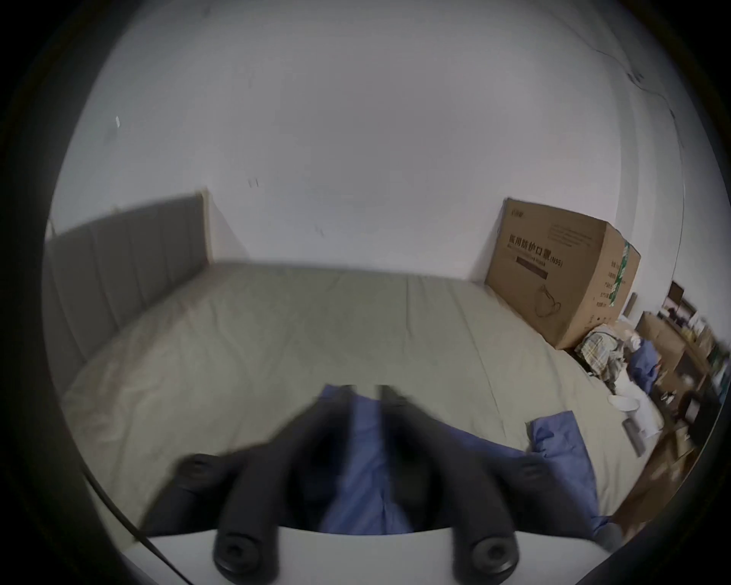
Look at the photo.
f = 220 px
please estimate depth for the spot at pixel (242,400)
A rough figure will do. Around 32 centimetres.
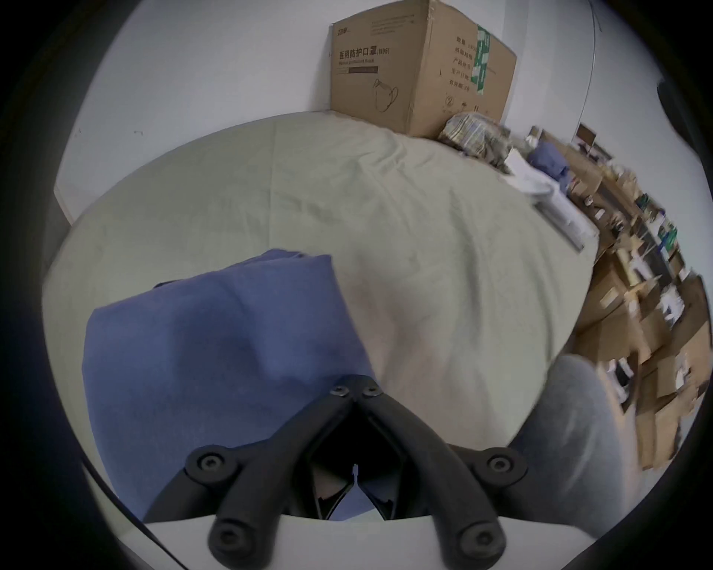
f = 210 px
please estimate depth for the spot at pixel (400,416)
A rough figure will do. Around 7 centimetres.
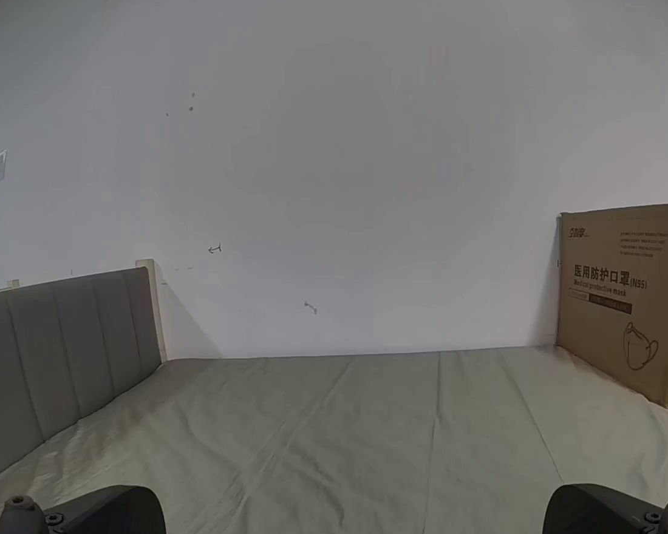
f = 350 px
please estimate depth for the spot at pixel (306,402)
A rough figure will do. Around 77 centimetres.
